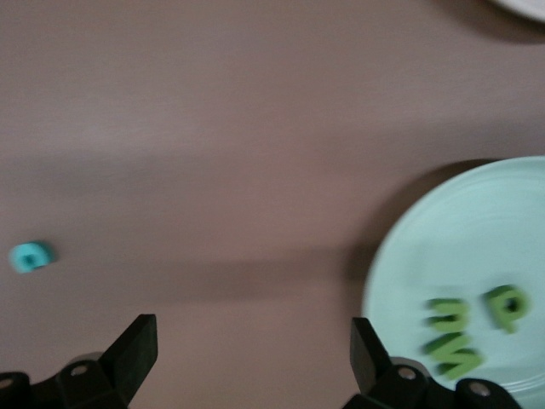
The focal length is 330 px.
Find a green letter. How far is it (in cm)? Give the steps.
Location: (507, 302)
Edge pixels: (492, 316), (528, 298)
Apparent size = √((528 - 492)² + (316 - 298)²) = 40 px
Physical size ≈ 2.8 cm
Depth = focal length · physical size / apparent size = 330 · 2.8 / 40 = 23.1 cm
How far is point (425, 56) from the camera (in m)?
0.213
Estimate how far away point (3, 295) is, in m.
0.262
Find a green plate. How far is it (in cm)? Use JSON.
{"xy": [470, 239], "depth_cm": 22.8}
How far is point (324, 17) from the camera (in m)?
0.212
